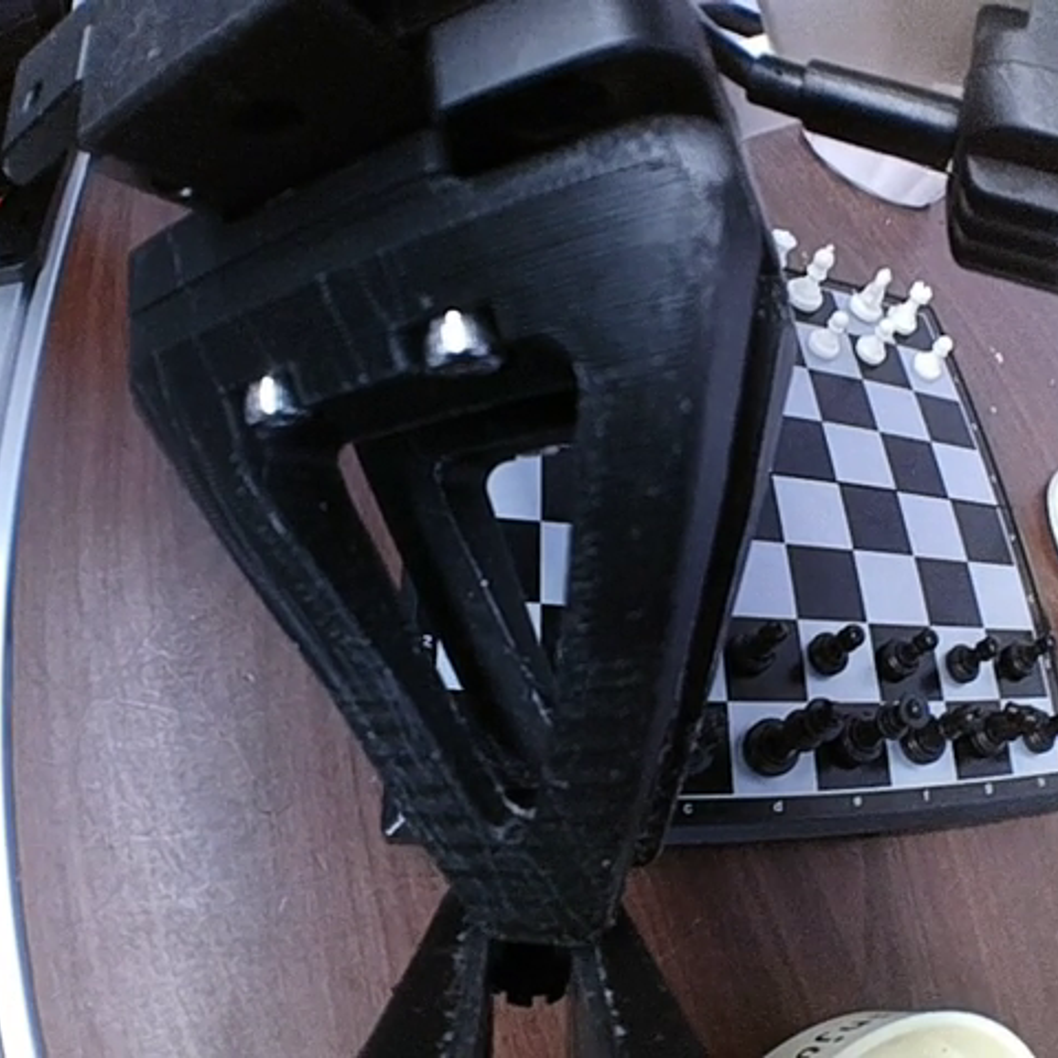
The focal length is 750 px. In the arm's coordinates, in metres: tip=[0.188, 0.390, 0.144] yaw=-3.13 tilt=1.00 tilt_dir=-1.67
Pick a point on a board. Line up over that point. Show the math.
Board: pixel (884, 534)
Where the gripper would land: (532, 923)
Error right in the image ≈ 0.169 m
Error up in the image ≈ 0.144 m
Image right, in the arm's axes = (cos(yaw), sin(yaw)) = (cos(-3.13), sin(-3.13)) = (-1.000, -0.012)
Image up, in the arm's axes = (-sin(yaw), cos(yaw)) = (0.012, -1.000)
Move = error right · image right + error up · image up = 0.169 · (-1.000, -0.012) + 0.144 · (0.012, -1.000) = (-0.167, -0.146) m
Goal = tip + move = (0.188, 0.390) + (-0.167, -0.146) = (0.021, 0.244) m
Distance to move = √((-0.167)² + (-0.146)²) = 0.222 m
Lined up before moving (within 0.02 m)? 0.222 ≥ 0.02, so no
